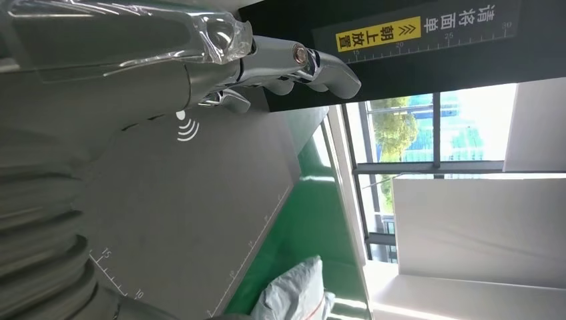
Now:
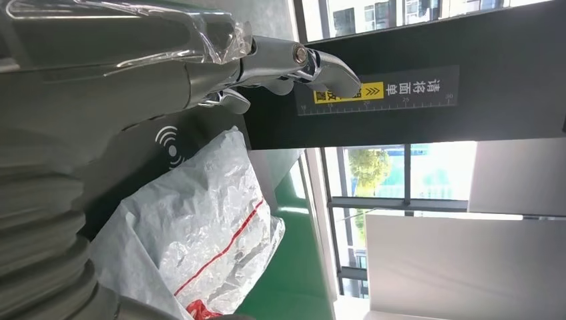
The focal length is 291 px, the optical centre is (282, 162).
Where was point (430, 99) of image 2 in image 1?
[481, 31]
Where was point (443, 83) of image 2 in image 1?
[498, 9]
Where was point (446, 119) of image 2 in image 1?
[499, 55]
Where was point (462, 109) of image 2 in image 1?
[521, 40]
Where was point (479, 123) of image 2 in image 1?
[543, 56]
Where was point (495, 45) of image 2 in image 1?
out of view
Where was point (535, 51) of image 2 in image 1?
out of view
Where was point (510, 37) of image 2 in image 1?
out of view
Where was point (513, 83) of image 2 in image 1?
out of view
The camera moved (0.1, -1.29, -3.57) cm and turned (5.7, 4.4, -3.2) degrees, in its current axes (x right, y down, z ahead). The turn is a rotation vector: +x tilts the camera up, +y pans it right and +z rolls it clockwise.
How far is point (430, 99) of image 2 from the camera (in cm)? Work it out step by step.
In image 1: (481, 31)
Lens distortion: small
Corrected for the turn = (481, 31) rotated by (-5.7, -4.4, 3.2) degrees = (449, 79)
Parallax in y = 79 − 99 = -20 px
Pixels from centre = 79 − 162 = -83 px
Depth = (focal length × move down − pixels from centre × move ahead) ÷ parallax = (291 × (-1.29) − (-83) × (-3.57)) ÷ (-20) = (-375.39 − 296.31) ÷ (-20) = -671.7 ÷ (-20) = 33.6 cm
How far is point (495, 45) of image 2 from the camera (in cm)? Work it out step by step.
In image 1: out of view, so can't triangulate
Estimated depth ≈ 29.2 cm
